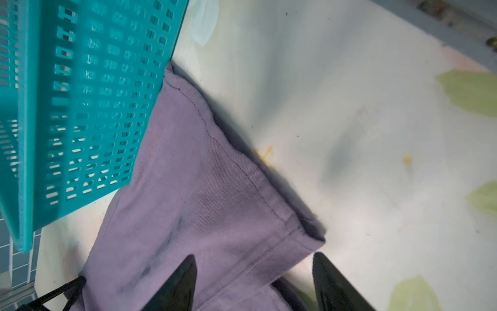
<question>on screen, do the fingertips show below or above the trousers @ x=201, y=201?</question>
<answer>The fingertips appear below the trousers @ x=201, y=201 in the photo.</answer>
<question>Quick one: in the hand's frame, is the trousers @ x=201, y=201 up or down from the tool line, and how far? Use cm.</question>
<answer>Move the gripper 3.6 centimetres down.</answer>
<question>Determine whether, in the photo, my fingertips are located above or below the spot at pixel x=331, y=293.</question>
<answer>The fingertips appear above the spot at pixel x=331, y=293 in the photo.</answer>
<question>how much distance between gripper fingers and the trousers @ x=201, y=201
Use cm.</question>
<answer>Something like 10.9 centimetres.</answer>
